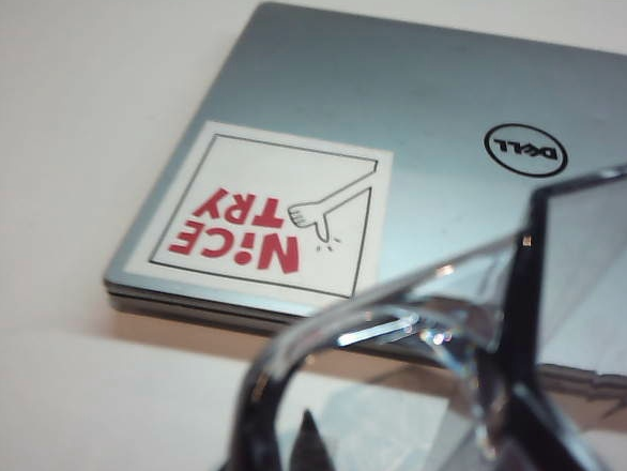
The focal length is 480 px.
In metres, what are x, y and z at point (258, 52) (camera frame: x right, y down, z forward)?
(-0.031, -0.103, 0.277)

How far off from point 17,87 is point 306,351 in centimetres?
23.4

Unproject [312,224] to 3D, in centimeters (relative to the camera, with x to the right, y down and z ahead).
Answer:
(0.0, -0.5, 19.6)

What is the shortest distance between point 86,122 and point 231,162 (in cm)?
9.7

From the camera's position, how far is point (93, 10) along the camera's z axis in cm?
33.9

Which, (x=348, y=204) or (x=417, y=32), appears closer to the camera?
(x=348, y=204)

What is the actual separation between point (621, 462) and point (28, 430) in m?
0.20

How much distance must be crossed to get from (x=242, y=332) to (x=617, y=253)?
14.9 cm

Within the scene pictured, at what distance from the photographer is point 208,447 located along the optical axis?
15.8 centimetres

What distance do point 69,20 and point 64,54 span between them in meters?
0.04

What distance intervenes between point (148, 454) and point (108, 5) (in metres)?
0.31

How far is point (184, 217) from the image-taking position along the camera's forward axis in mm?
194

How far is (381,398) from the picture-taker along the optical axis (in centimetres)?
14.8

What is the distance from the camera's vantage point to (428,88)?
264 millimetres

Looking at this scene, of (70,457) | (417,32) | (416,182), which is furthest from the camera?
(417,32)

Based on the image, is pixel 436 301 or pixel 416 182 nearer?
pixel 436 301

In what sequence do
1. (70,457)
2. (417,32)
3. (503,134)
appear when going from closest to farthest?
(70,457)
(503,134)
(417,32)

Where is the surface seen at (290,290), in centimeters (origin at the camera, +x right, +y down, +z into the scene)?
(-0.8, 2.0, 17.5)

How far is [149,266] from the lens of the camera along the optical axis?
17.9 cm

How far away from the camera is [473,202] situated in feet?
0.68

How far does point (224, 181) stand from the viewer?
20.8cm

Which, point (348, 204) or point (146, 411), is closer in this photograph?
point (146, 411)

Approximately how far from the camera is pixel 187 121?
0.27 metres
